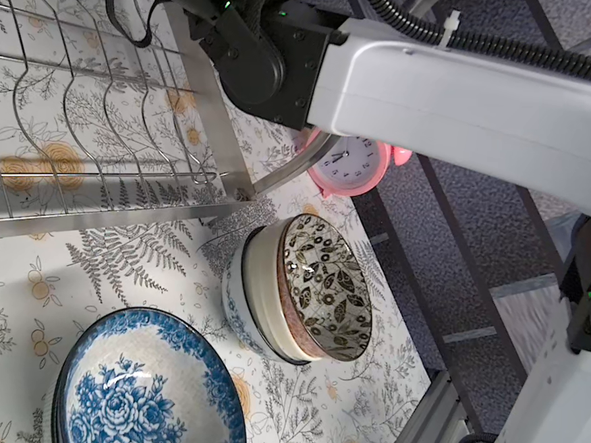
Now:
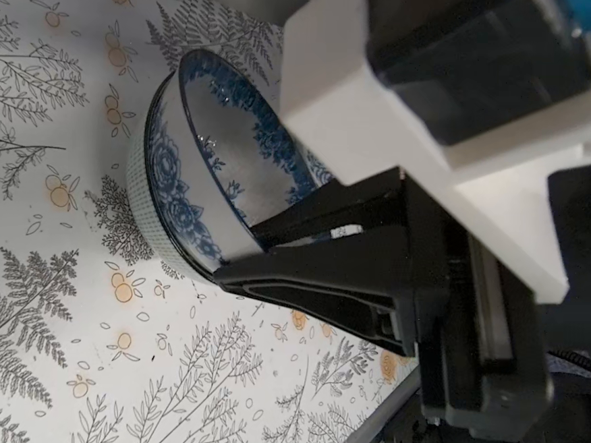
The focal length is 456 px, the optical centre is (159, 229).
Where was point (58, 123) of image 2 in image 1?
out of view
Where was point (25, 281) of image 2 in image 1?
out of view
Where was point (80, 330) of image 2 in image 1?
out of view
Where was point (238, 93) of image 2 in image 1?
[144, 323]
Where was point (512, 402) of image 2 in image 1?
moved
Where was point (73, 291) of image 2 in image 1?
out of view
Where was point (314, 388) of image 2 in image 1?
out of view
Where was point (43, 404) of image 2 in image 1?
out of view
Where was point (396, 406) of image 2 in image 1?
out of view
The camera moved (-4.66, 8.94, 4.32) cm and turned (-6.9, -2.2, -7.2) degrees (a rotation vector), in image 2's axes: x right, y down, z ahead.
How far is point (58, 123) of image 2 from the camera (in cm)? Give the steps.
In image 1: out of view, so can't triangulate
Depth by eye ≈ 24.1 cm
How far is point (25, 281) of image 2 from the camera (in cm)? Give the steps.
In image 1: out of view, so can't triangulate
Depth by eye ≈ 21.5 cm
